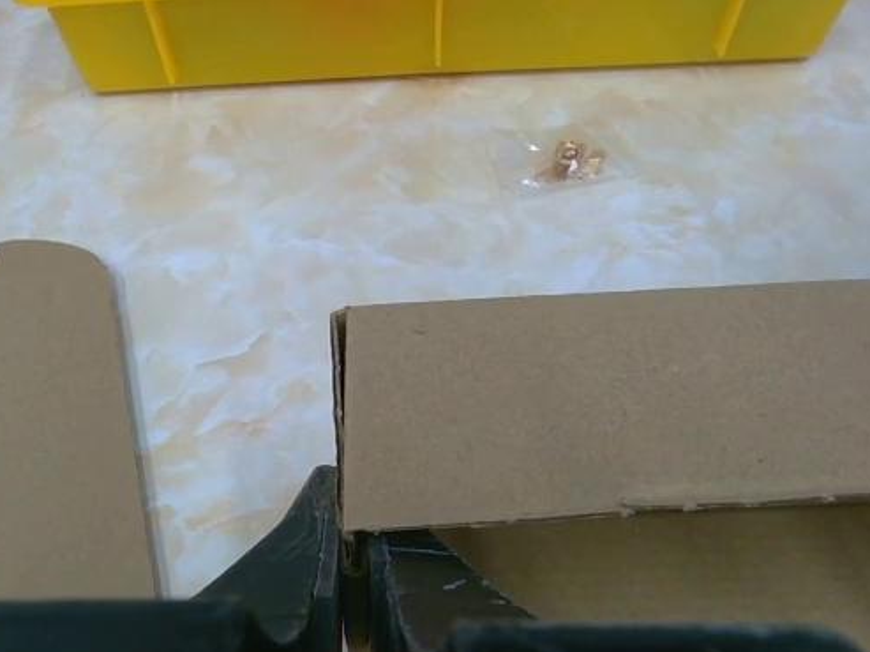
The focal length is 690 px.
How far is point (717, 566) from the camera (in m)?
0.178
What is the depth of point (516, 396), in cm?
11.0
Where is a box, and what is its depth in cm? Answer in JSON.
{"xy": [142, 30], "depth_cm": 30.1}
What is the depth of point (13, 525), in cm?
20.2
